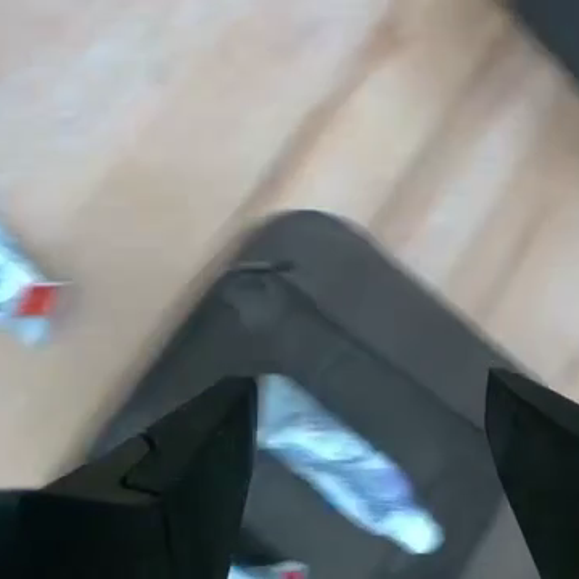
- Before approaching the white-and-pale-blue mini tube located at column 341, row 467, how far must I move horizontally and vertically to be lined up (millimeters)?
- left 2 mm, then down 83 mm
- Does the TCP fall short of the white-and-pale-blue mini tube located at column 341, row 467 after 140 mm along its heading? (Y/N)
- N
